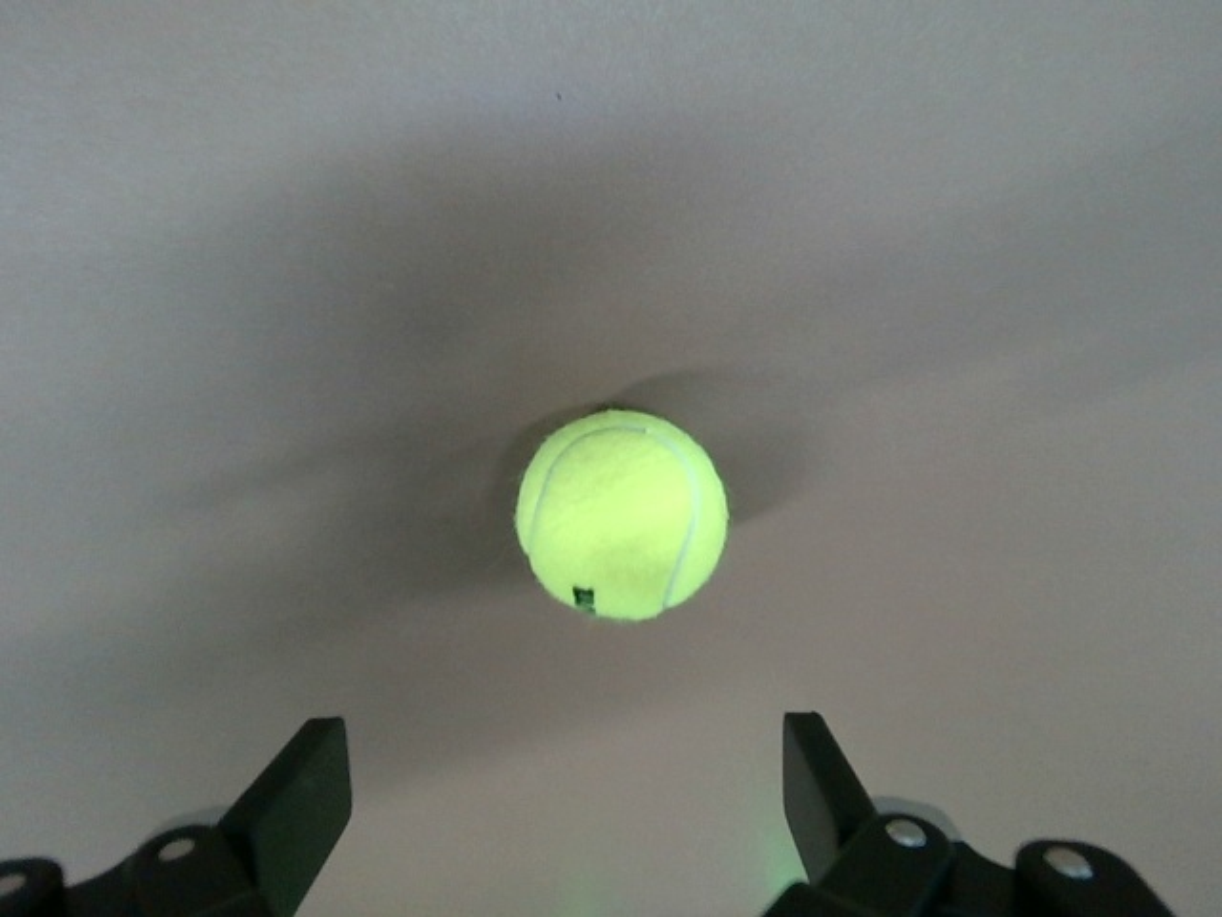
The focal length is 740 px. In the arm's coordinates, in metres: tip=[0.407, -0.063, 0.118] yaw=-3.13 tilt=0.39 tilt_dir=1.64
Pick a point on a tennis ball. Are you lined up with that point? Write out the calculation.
Tennis ball: at (623, 512)
Where the gripper would land: (570, 560)
Offset right in the image ≈ 0.015 m
Offset up in the image ≈ 0.016 m
Image right, in the arm's axes = (cos(yaw), sin(yaw)) = (cos(-3.13), sin(-3.13)) = (-1.000, -0.012)
Image up, in the arm's axes = (-sin(yaw), cos(yaw)) = (0.012, -1.000)
Move = offset right · image right + offset up · image up = 0.015 · (-1.000, -0.012) + 0.016 · (0.012, -1.000) = (-0.015, -0.016) m
New position = tip + move = (0.407, -0.063) + (-0.015, -0.016) = (0.392, -0.079) m
Length of the move = √((-0.015)² + (-0.016)²) = 0.022 m
Lined up (within 0.02 m)? 0.022 ≥ 0.02, so no
